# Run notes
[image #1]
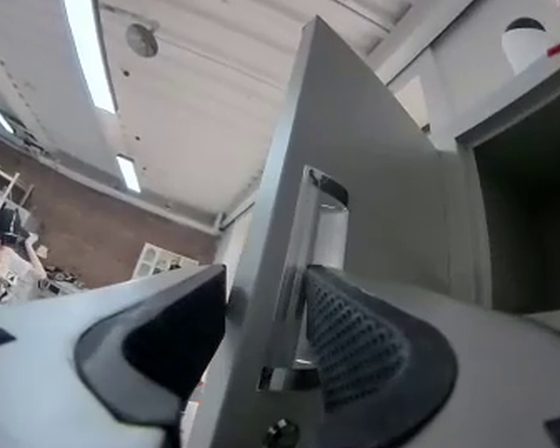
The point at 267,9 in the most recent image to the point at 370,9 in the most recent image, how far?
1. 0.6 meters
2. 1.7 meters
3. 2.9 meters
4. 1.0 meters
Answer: 1
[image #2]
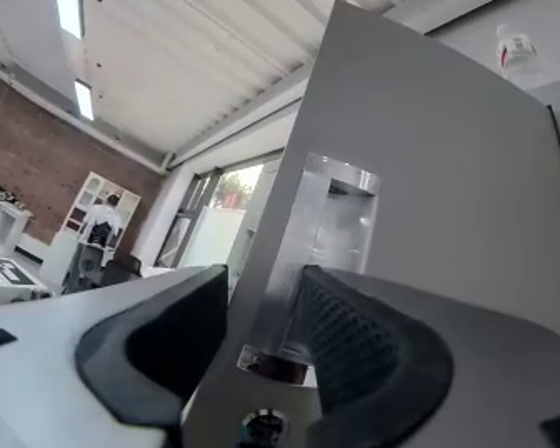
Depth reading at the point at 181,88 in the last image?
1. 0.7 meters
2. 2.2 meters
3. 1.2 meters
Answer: 2
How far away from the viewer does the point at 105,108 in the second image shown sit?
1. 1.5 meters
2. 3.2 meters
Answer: 2
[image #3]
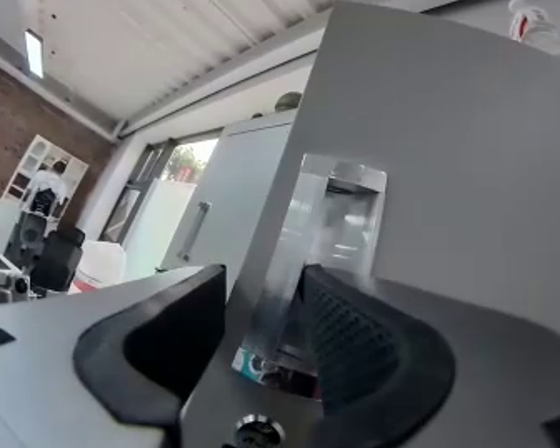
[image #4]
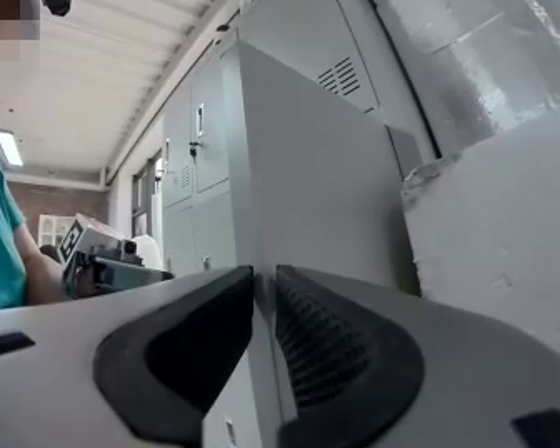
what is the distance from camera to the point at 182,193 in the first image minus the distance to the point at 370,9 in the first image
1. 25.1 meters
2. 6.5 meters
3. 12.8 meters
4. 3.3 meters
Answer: 4
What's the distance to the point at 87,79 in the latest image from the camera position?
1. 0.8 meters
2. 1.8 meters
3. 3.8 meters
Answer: 2
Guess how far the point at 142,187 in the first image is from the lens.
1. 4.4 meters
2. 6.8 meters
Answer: 1
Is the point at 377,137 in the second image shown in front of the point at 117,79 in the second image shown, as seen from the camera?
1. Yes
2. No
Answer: 1
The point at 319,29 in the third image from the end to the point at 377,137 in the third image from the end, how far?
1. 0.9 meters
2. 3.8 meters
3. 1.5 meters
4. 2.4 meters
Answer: 3
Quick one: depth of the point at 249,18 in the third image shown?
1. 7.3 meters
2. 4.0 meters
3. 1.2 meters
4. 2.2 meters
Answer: 3
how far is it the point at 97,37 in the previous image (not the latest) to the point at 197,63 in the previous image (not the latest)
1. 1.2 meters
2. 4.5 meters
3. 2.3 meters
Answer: 1
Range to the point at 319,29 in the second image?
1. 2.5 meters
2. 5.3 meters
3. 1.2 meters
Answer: 3
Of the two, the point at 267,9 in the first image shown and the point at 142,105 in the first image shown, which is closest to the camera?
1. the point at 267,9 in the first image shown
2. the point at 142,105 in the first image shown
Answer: 1
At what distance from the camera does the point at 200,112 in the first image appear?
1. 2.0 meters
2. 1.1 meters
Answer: 1
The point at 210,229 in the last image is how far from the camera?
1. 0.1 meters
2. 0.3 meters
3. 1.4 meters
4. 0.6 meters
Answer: 4
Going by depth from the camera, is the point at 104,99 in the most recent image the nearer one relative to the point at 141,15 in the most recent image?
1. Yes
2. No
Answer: 2
